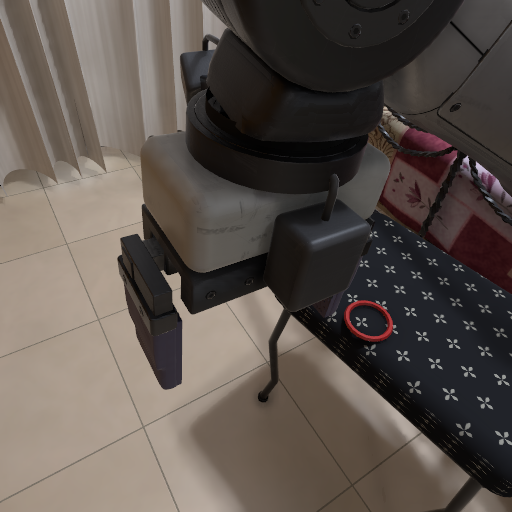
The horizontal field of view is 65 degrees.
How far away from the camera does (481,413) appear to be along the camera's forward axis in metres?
0.499

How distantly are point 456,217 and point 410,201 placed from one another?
11.5cm

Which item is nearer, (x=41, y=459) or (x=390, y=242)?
(x=390, y=242)

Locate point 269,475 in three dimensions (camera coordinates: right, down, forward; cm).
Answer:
(2.8, 46.2, 84.3)

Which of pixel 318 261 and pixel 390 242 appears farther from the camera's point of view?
pixel 390 242

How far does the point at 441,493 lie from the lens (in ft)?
2.775

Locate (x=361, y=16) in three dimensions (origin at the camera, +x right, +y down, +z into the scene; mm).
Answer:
(26, -59, 99)

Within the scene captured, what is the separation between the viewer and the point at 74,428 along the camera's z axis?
0.876 m

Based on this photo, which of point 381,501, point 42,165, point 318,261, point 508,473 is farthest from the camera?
point 42,165

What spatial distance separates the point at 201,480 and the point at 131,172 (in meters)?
1.144

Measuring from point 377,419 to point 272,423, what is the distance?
0.823 ft

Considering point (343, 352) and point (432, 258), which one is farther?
point (432, 258)

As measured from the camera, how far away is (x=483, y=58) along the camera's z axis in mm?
136

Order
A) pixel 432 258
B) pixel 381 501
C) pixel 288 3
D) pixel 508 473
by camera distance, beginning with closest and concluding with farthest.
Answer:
pixel 288 3
pixel 508 473
pixel 432 258
pixel 381 501

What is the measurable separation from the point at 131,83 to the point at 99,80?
0.111 meters

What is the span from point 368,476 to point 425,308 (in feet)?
1.517

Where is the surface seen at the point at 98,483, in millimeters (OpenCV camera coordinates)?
(-317, 458, 806)

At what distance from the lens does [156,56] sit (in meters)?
1.441

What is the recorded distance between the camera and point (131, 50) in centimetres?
132.3

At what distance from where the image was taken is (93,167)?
5.142 feet

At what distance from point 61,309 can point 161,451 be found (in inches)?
19.12

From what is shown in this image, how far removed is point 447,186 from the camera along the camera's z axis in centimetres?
76.7

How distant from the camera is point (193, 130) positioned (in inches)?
5.46
